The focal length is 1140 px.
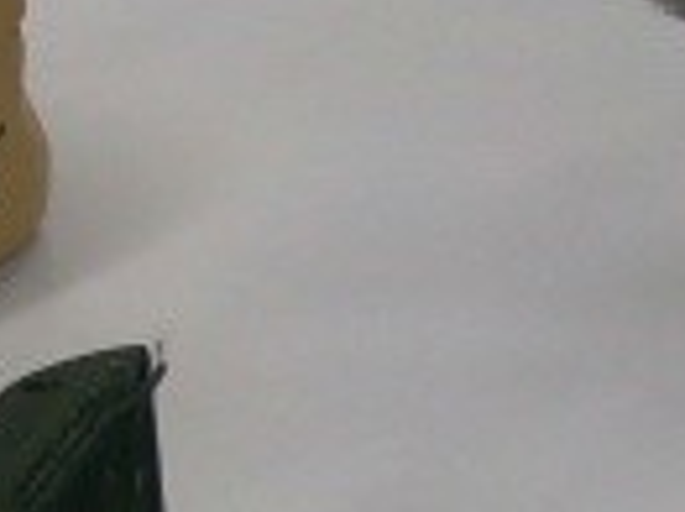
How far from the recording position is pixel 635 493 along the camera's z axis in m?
0.241

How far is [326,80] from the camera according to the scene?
355 millimetres

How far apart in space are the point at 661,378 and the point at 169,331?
11.8 centimetres

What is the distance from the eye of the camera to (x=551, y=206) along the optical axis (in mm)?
318

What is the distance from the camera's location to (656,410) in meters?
0.261

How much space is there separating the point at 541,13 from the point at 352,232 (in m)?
0.147

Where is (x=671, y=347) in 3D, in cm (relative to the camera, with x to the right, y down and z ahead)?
(8.3, 2.3, 27.8)

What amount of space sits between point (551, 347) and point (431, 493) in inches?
2.25

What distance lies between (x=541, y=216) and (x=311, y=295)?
73 millimetres

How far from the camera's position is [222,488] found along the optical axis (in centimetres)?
23.2

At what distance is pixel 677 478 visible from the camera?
0.246 metres

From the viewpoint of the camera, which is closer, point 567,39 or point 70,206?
point 70,206

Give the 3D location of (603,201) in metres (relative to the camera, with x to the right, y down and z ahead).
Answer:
(0.075, -0.016, 0.322)

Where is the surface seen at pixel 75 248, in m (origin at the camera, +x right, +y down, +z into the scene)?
(-0.064, -0.001, 0.285)

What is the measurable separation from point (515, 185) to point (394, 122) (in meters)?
0.042

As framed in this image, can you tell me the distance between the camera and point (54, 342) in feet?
0.853

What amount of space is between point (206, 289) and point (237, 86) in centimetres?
9.0

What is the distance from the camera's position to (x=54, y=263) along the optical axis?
0.918 feet

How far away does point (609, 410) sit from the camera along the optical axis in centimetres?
26.0
